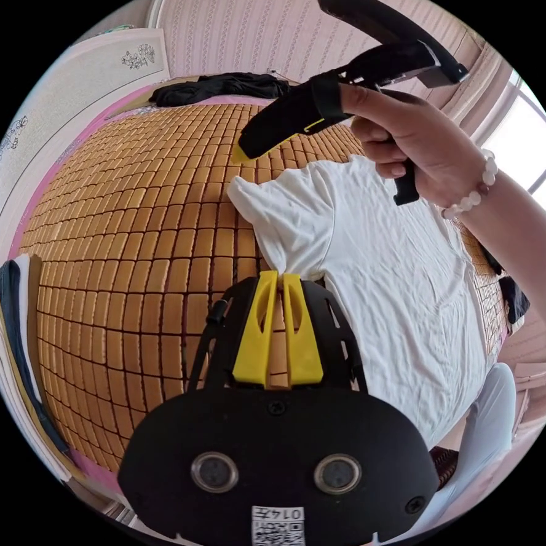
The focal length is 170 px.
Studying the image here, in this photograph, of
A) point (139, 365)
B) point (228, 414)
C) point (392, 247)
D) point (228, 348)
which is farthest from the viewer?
point (392, 247)

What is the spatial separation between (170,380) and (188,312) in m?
0.081

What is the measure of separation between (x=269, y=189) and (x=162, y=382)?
302mm

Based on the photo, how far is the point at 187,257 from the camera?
0.210 metres

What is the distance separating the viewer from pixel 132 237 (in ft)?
0.674

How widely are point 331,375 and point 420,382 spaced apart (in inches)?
11.83

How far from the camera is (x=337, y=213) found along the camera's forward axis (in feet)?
0.930

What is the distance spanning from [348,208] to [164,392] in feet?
1.300

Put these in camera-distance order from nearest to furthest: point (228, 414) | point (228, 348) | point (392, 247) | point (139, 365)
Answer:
point (228, 414) → point (228, 348) → point (139, 365) → point (392, 247)

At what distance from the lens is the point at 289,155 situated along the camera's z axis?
33.6 cm

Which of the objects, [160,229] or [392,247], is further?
[392,247]

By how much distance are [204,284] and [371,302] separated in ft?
0.758

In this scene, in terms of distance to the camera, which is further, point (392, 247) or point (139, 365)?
point (392, 247)

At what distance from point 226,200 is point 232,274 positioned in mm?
127

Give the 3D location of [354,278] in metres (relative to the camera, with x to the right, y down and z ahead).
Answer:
(0.120, 0.009, 0.239)

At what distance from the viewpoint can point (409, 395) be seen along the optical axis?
0.597ft

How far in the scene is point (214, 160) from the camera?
29.4 cm

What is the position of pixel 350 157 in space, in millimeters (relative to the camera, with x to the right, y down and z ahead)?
(207, -317, 384)

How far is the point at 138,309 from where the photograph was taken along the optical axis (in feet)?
0.565

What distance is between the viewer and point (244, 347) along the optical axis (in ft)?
0.237

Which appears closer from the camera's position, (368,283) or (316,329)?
(316,329)

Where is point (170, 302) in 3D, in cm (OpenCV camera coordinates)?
(-12.1, 3.5, 18.4)

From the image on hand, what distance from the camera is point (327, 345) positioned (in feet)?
0.235
